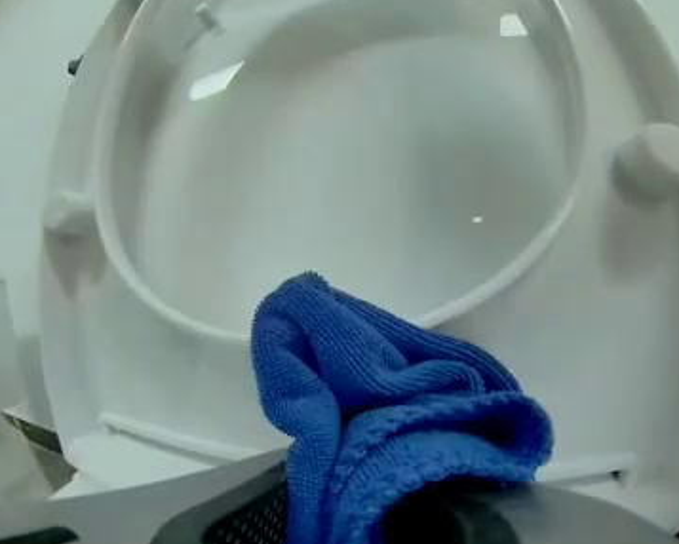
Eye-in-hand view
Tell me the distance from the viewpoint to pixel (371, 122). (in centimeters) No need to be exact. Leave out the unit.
18
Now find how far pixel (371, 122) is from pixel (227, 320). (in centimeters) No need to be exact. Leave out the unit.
17
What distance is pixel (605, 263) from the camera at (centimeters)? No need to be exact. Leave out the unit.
14
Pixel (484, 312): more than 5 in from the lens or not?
Yes.
